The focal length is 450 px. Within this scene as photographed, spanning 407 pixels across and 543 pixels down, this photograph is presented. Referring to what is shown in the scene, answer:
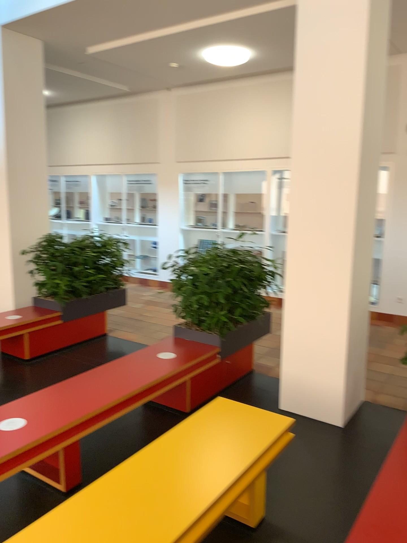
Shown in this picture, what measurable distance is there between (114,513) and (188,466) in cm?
42

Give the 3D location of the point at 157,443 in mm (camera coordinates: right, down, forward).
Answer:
(-229, 889, 2258)

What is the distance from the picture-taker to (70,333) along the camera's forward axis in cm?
497

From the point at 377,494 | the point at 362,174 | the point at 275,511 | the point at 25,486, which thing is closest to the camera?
the point at 377,494

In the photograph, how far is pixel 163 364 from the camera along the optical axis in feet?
11.1

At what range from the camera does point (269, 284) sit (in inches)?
173

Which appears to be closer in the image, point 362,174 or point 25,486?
point 25,486

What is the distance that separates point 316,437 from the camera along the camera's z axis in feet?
10.6

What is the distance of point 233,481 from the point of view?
200 cm

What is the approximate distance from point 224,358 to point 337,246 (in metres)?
1.38

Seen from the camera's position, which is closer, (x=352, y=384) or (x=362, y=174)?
(x=362, y=174)

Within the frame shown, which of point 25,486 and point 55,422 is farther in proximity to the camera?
point 25,486

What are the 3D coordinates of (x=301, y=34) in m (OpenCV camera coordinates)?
(0.70, -1.64, 3.20)

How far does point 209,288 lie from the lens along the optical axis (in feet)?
12.4

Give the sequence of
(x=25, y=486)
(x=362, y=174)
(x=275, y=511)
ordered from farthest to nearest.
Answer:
(x=362, y=174)
(x=25, y=486)
(x=275, y=511)

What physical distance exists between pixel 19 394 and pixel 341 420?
8.99ft

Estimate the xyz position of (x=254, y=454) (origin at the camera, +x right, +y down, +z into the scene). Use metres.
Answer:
(0.25, 0.92, 2.20)

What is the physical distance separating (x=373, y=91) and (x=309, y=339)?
1.85 meters

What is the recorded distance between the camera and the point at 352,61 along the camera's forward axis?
9.97 ft

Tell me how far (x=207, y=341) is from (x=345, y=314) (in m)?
1.21

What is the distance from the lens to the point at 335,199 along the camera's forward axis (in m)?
3.21

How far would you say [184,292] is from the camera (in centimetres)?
393

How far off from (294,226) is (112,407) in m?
1.81
